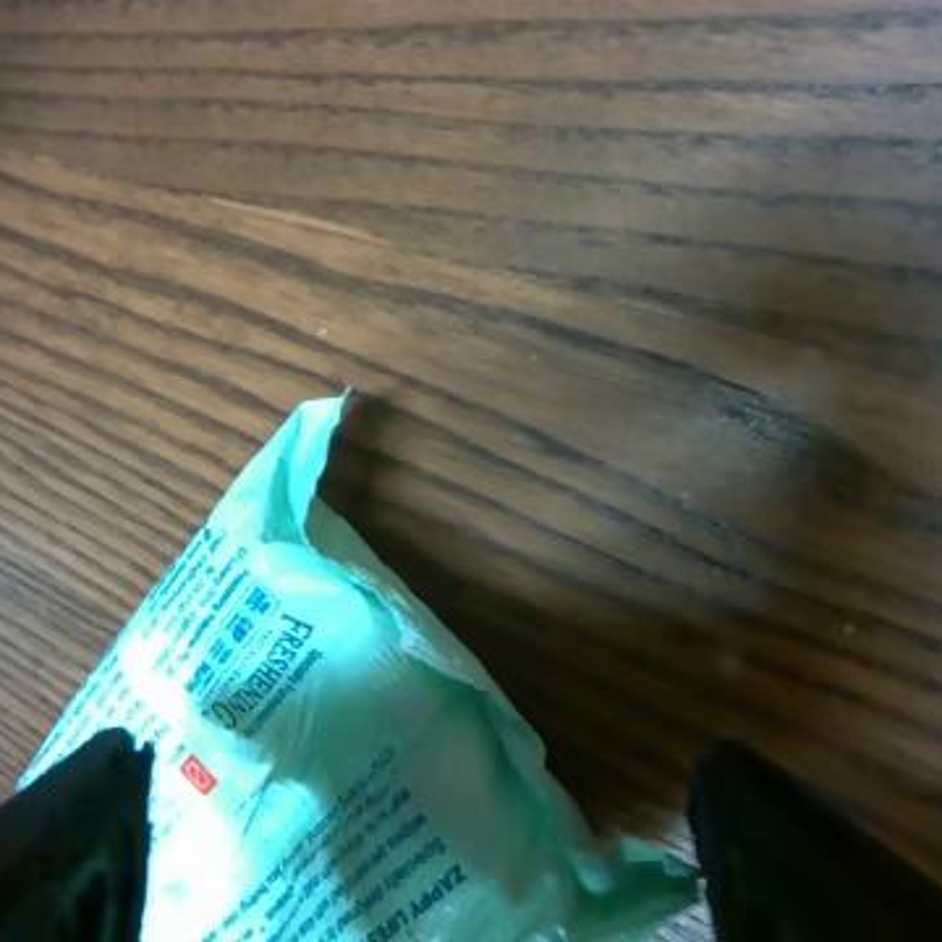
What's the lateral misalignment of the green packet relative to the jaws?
0.008m left.

